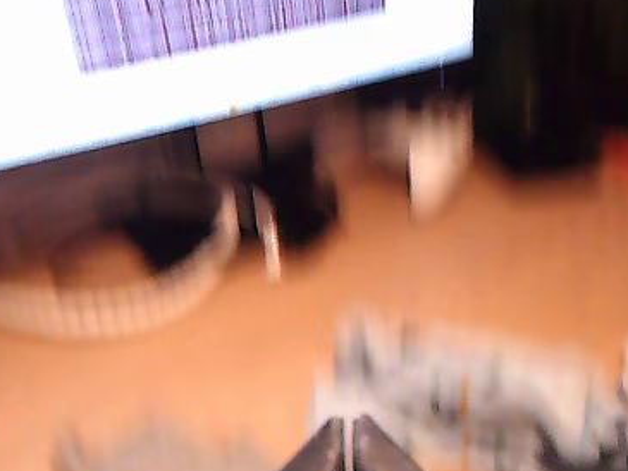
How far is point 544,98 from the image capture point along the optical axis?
765mm

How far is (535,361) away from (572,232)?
0.160 m

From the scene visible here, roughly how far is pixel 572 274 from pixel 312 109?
0.322m

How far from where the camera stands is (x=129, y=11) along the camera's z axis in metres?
0.559

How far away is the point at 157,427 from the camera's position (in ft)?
1.411

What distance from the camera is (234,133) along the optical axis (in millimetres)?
723

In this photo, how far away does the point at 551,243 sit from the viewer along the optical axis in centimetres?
57.8

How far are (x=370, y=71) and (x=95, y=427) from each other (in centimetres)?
40.2

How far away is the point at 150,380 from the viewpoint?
0.464m

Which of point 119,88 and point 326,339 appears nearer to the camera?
point 326,339

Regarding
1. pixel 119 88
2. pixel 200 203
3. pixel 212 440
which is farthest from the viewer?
pixel 200 203

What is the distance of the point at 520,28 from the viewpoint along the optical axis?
0.741 meters

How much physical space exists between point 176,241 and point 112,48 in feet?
0.480

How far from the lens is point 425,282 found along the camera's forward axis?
0.540 m

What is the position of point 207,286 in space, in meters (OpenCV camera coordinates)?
(-0.076, 0.036, 0.550)

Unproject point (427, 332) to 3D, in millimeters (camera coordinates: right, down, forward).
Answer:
(72, 62, 491)

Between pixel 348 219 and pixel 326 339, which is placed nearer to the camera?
pixel 326 339

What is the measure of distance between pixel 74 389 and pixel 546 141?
0.486 metres

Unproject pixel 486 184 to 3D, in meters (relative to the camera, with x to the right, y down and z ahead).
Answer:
(0.146, -0.043, 0.663)

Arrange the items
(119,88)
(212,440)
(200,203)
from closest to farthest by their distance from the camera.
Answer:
(212,440) → (119,88) → (200,203)

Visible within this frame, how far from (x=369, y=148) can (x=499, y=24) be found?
0.562 ft

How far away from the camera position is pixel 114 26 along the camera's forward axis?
55.7 centimetres

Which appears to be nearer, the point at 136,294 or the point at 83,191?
the point at 136,294
